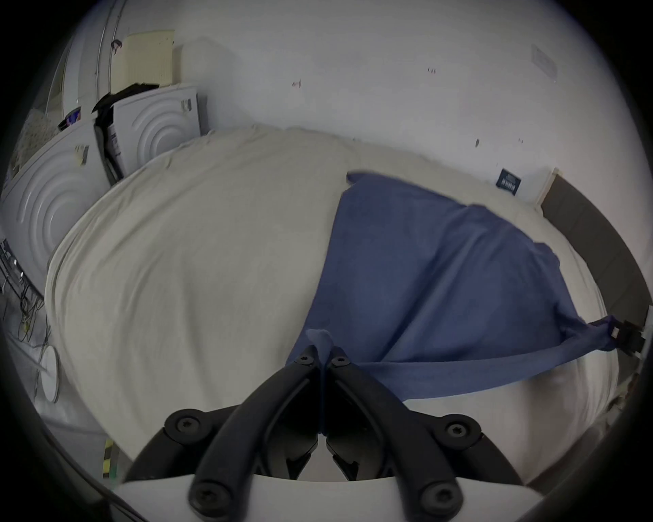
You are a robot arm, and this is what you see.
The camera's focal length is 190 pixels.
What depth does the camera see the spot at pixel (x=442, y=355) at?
About 17.0 cm
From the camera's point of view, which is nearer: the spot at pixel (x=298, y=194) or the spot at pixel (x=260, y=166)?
The spot at pixel (x=298, y=194)
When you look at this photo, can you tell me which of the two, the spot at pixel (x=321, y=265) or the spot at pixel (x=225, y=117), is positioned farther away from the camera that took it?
The spot at pixel (x=225, y=117)
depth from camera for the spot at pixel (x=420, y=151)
About 73.7 cm
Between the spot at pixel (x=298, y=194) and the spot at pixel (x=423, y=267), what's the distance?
About 24.5 cm
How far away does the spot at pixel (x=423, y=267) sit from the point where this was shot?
About 23.2 cm
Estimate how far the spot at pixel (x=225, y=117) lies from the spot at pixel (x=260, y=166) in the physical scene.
About 63.0 cm
